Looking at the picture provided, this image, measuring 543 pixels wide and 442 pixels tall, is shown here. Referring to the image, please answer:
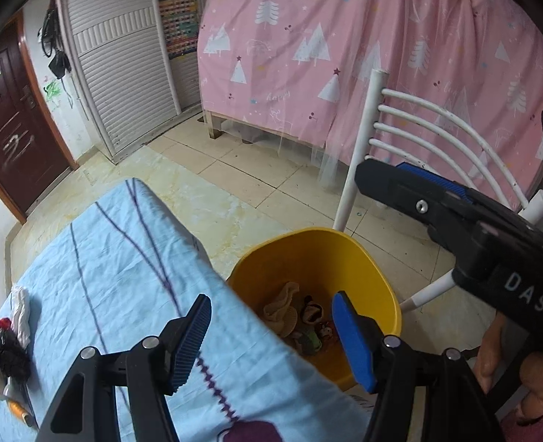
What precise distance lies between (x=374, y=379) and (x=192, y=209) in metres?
1.270

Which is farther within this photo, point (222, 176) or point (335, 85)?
point (222, 176)

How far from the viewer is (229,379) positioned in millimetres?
125

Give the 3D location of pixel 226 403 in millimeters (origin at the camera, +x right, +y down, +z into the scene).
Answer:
(-30, 120, 113)

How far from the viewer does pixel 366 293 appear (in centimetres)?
32.6

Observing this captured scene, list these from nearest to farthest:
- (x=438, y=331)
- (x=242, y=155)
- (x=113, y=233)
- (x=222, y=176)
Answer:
1. (x=113, y=233)
2. (x=438, y=331)
3. (x=222, y=176)
4. (x=242, y=155)

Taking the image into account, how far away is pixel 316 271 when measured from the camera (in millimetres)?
419

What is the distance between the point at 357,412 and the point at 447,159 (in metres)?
0.373

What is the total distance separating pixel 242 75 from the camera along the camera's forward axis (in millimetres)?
1136

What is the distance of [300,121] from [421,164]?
2.979 feet

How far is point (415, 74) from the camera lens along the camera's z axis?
688 millimetres

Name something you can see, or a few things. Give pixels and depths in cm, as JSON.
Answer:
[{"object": "yellow bin", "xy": [343, 255], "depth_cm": 35.2}, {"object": "pink curtain", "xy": [380, 62], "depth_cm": 72.8}, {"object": "light blue cloth", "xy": [121, 266], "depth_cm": 17.8}, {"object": "white metal chair", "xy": [370, 111], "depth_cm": 35.1}]

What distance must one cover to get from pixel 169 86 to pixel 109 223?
1.976m

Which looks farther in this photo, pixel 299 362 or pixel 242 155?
pixel 242 155

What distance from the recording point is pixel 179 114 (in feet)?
6.098

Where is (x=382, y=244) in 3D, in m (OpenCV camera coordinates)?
(0.580, 0.114, 1.082)

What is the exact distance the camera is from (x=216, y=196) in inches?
50.65

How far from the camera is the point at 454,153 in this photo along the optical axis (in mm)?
734
